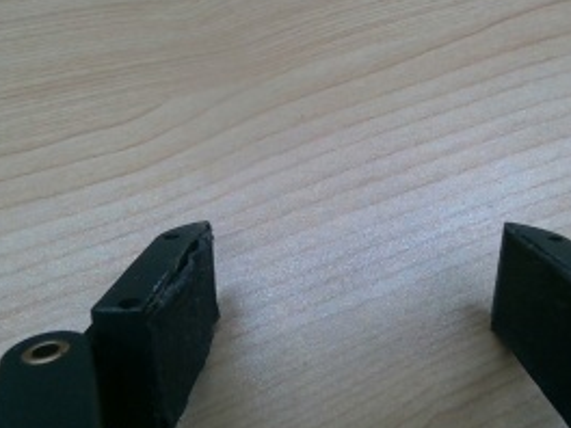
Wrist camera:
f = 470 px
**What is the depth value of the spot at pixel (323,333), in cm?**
10.3 cm

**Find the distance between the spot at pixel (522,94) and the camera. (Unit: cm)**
13.9 cm

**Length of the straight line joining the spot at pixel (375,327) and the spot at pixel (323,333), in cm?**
1.2 cm

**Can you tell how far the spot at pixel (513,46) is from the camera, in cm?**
15.0 cm

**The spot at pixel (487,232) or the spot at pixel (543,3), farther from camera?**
the spot at pixel (543,3)

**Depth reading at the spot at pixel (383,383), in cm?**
9.7 cm

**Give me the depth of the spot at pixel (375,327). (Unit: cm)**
10.3 cm

